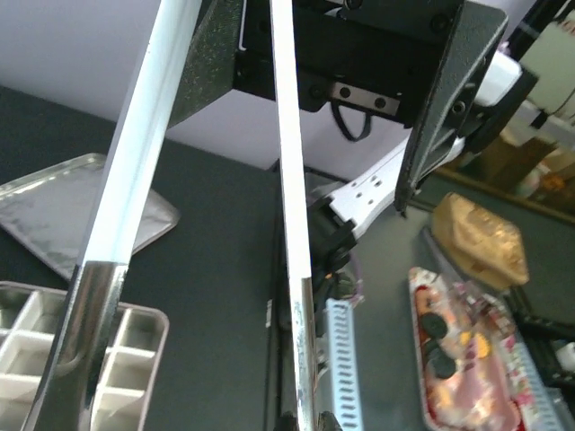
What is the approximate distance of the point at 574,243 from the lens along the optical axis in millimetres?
2924

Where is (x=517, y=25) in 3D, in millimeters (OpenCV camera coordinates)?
(371, -306, 606)

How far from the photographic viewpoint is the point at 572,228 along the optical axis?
3128mm

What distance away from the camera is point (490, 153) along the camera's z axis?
9.999ft

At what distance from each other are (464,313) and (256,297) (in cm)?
36.0

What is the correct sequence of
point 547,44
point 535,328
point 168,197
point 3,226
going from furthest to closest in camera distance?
point 547,44 > point 535,328 > point 168,197 > point 3,226

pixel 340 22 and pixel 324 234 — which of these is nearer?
pixel 340 22

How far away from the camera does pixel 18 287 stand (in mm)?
410

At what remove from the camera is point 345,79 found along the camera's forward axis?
20.3cm

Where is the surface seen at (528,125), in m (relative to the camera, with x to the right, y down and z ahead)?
(0.462, -0.173, 0.721)

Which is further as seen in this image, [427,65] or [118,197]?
[427,65]

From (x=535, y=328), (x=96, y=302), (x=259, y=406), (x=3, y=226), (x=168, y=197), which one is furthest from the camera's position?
(x=535, y=328)

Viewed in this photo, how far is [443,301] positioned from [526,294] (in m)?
0.305

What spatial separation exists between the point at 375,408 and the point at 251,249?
0.959ft

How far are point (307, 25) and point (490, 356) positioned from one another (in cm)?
59.6

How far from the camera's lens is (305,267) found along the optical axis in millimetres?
93

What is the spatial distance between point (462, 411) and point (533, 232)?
2.795 m

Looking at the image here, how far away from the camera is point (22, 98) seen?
675mm

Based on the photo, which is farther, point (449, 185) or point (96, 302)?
point (449, 185)

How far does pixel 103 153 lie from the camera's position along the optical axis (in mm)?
654

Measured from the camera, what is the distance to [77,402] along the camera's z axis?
0.091m

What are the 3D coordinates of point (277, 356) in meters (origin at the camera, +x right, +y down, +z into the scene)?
(-0.013, 0.186, 0.515)
